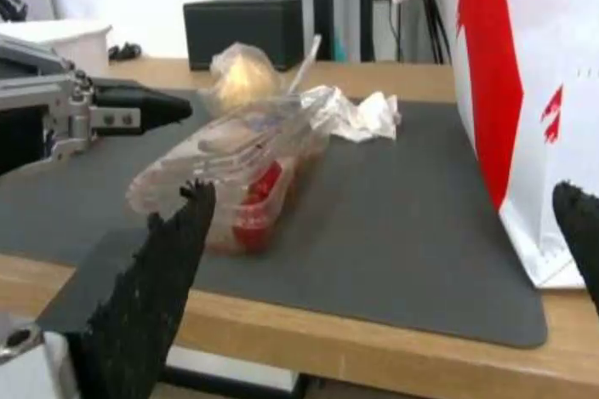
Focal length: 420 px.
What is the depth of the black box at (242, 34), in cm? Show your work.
Actual span ≈ 22.3 cm
Opposite edges: (187, 35), (302, 33)
Span in pixels = √((302 − 187)² + (35 − 33)²) = 115 px
Distance from the camera = focal length × actual span ÷ span in pixels = 420 × 22.3 ÷ 115 = 81.4 cm
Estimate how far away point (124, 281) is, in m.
0.079
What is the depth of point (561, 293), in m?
0.252
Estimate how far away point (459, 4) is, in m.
0.287
